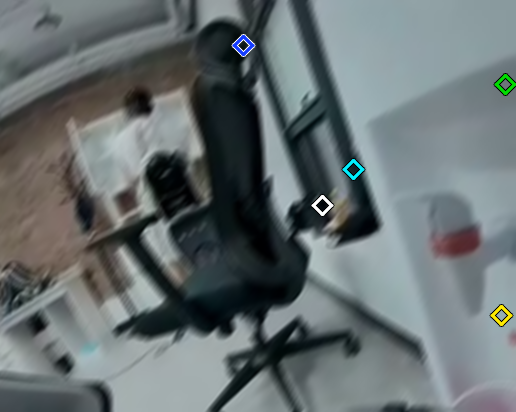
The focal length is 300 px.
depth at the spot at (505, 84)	0.3 ft
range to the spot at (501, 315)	0.5 ft
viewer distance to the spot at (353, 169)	4.9 ft
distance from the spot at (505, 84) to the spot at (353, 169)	4.8 ft
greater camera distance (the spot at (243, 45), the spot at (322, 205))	the spot at (322, 205)
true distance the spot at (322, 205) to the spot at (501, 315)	5.6 ft
